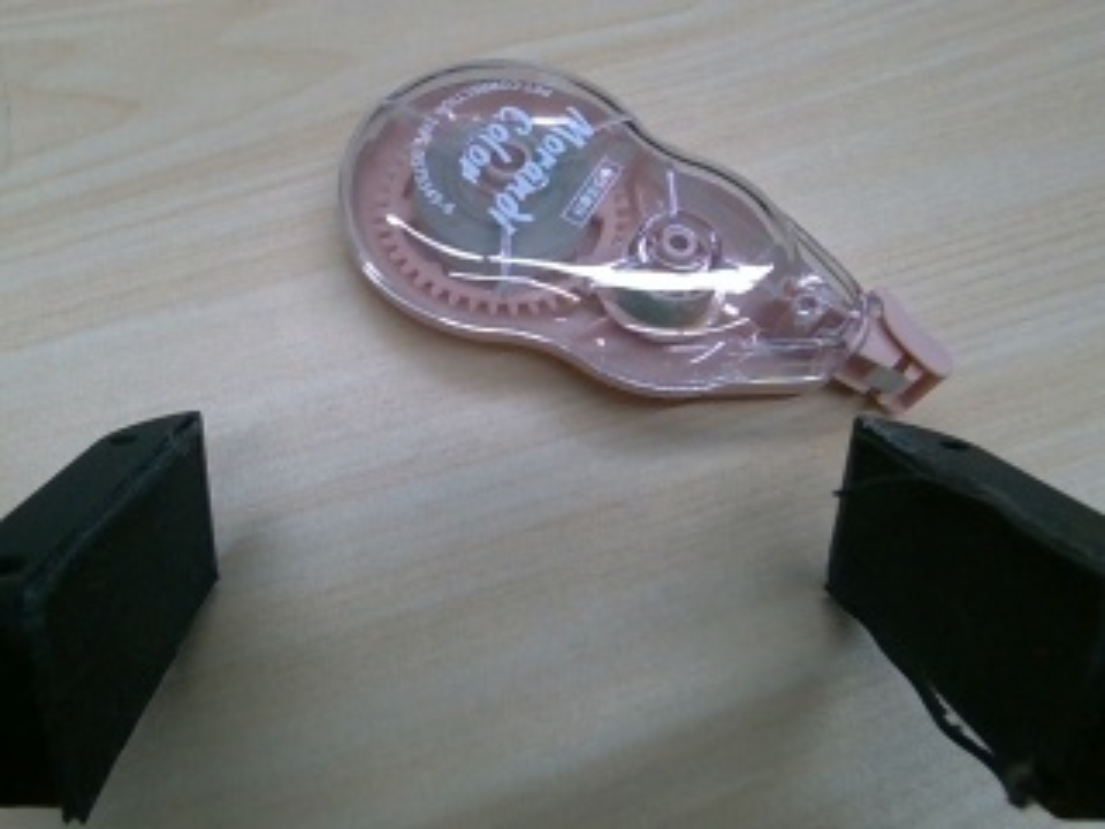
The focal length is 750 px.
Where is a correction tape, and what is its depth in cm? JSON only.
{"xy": [606, 250], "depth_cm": 11.2}
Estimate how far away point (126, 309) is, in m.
0.123
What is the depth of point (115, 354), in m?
0.120
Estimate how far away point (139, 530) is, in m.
0.074
